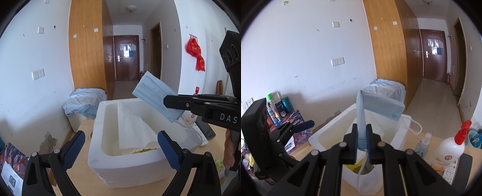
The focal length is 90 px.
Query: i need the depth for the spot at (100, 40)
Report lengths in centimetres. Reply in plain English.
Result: The camera sees the spot at (100, 40) at a depth of 113.5 centimetres.
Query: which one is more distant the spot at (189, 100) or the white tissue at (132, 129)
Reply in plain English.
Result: When the spot at (189, 100) and the white tissue at (132, 129) are compared by camera distance, the farther is the white tissue at (132, 129).
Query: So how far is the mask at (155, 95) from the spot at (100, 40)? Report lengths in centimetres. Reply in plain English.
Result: Between the mask at (155, 95) and the spot at (100, 40), the distance is 142.9 centimetres.
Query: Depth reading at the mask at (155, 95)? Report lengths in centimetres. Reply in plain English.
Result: Along the camera's viewing axis, the mask at (155, 95) is 14.4 centimetres out.
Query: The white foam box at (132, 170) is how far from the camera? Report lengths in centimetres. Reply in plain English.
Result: From the viewpoint of this photo, the white foam box at (132, 170) is 9.8 centimetres away.
